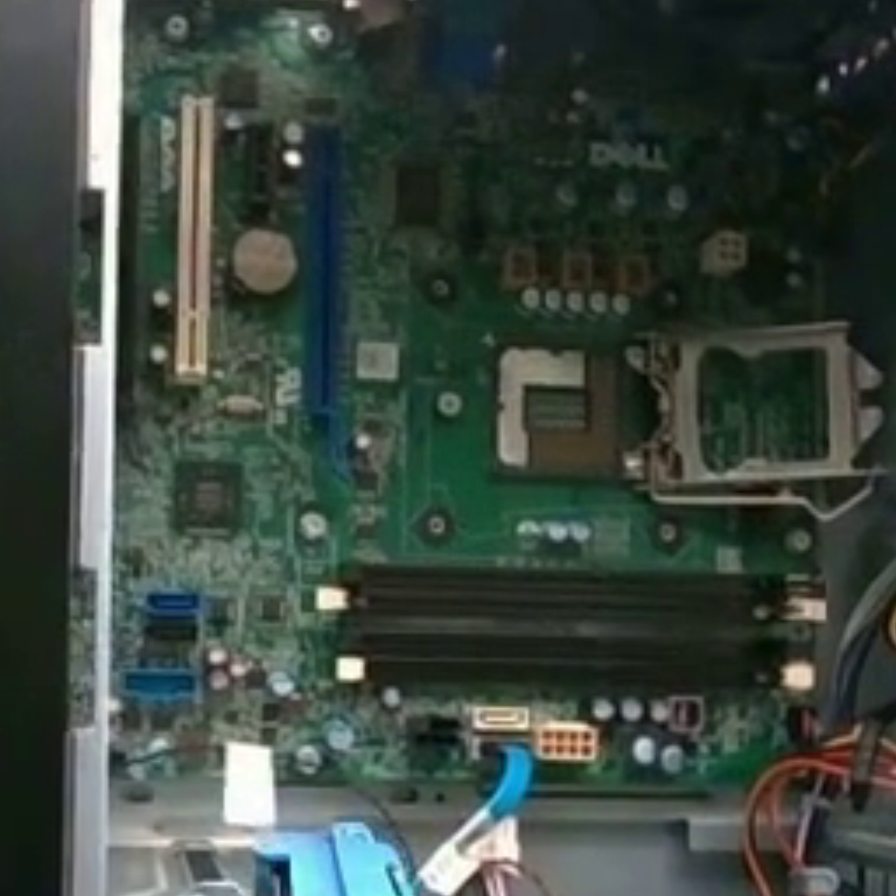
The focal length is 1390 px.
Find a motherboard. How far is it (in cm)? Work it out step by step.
Pixel: (495, 418)
Opposite edges: (485, 774), (505, 92)
Size in the image = sqrt((505 - 485)^2 + (774 - 92)^2) = 682 px
Actual size: about 21.5 cm
Distance from the camera = focal length * actual size / size in the image = 1390 * 21.5 / 682 = 43.8 cm
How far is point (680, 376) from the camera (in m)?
0.434
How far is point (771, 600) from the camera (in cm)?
43.4
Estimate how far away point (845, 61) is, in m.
0.440
